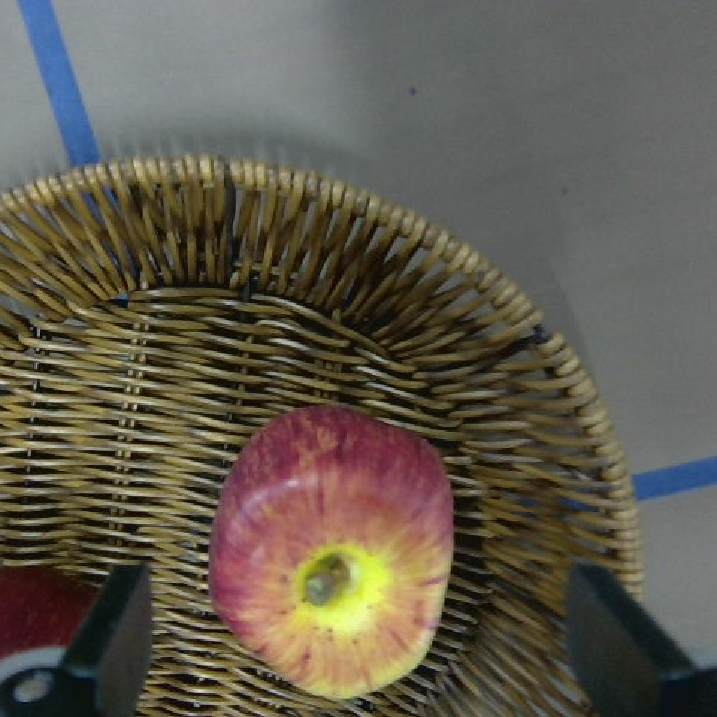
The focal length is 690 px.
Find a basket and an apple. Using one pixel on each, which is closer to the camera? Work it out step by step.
Basket: at (45, 387), depth ≈ 22.2 cm
Apple: at (330, 538), depth ≈ 16.2 cm
Depths: 16.2 < 22.2
Closer to the camera: apple
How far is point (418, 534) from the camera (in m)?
0.161
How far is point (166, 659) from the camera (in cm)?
24.3
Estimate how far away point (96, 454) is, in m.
0.226
